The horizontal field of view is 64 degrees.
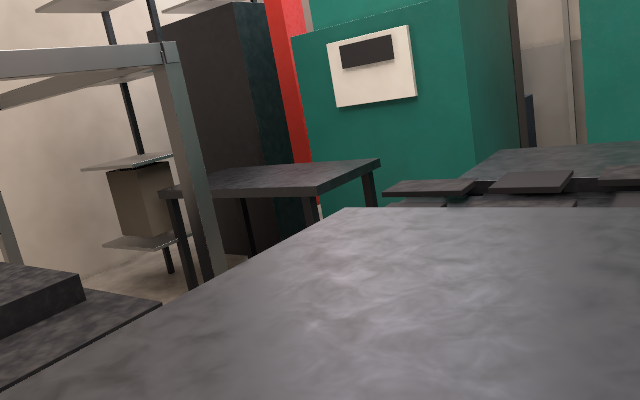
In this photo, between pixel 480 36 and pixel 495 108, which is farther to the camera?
pixel 495 108

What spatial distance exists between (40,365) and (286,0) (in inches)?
160.53

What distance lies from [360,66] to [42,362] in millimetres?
2474

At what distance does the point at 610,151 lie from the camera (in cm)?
194.5

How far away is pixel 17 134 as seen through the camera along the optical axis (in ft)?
11.45

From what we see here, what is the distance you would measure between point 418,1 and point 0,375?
2690mm

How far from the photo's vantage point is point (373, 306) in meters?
0.59

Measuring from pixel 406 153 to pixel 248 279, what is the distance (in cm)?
248.7

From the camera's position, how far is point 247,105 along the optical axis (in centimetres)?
330.2

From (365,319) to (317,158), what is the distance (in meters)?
3.00

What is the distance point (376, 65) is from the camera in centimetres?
304.1

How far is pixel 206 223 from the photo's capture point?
1.28 m

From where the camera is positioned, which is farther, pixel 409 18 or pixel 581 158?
pixel 409 18

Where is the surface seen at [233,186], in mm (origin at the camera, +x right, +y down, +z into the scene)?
(-462, -72, 2707)

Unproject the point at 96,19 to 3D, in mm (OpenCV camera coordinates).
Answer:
(-1742, -1407, 3953)

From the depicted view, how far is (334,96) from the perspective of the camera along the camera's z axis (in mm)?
3311

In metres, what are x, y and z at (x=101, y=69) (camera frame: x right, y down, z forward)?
(-0.460, -0.275, 1.069)

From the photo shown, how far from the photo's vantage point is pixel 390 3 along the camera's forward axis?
3018 millimetres

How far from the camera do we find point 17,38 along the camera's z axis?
3495mm

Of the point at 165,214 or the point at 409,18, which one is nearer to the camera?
the point at 409,18

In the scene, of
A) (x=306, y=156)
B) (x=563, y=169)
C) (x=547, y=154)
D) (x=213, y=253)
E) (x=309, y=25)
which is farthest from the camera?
(x=309, y=25)

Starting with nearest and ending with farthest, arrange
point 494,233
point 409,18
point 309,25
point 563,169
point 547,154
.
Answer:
point 494,233 → point 563,169 → point 547,154 → point 409,18 → point 309,25

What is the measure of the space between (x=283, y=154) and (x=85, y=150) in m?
1.58
